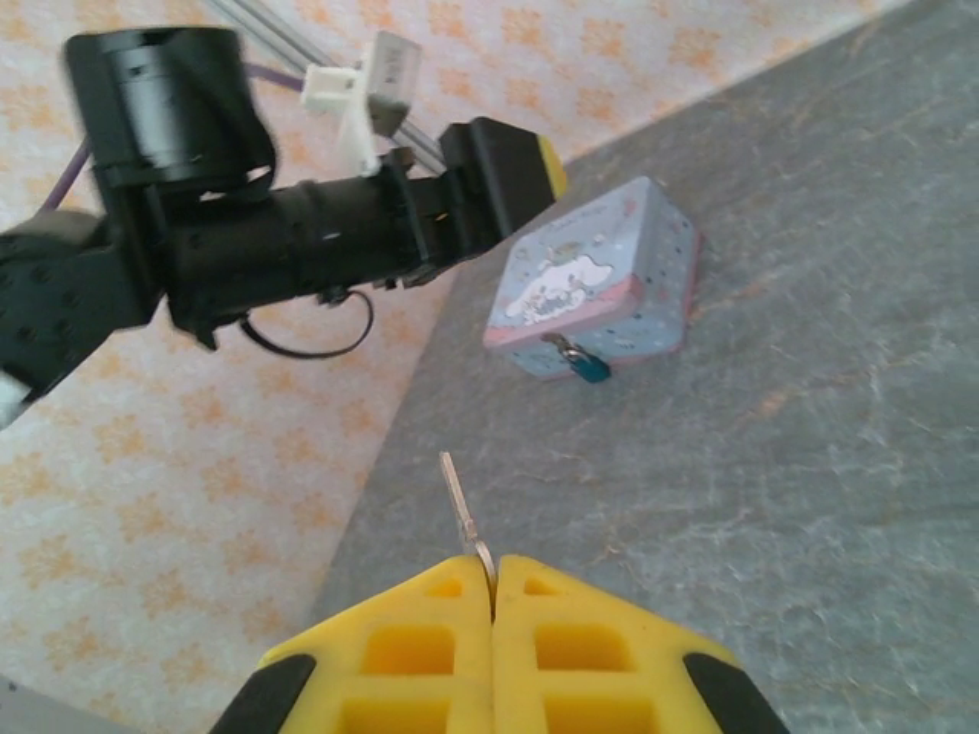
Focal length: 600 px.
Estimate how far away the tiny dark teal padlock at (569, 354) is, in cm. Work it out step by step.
True span ~ 6.7 cm
Opposite edges: (544, 337), (606, 378)
Apparent span = sqrt((606 - 544)**2 + (378 - 337)**2) = 74 px
Distance from the camera = focal length * true span / apparent span = 600 * 6.7 / 74 = 54.3 cm
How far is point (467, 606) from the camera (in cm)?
7.5
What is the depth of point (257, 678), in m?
0.061
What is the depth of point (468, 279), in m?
0.851
